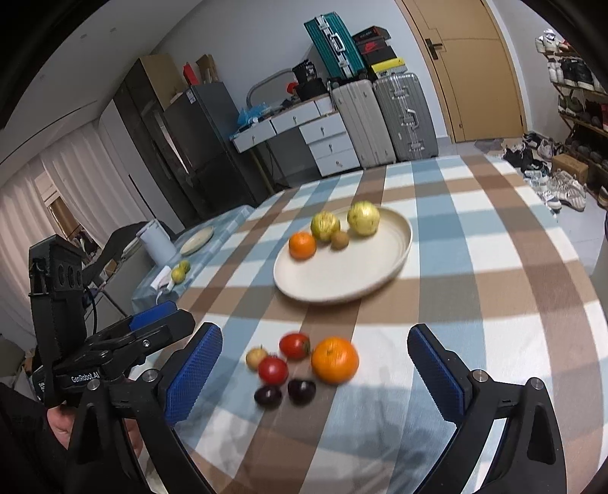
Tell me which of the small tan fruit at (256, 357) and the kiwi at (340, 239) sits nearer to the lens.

small tan fruit

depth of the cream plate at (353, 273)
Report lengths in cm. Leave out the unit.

29.7

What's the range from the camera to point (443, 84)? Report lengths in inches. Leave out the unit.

60.0

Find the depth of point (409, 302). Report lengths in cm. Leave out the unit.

23.0

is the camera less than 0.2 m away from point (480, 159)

No

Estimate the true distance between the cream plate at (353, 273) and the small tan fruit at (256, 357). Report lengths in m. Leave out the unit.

0.158

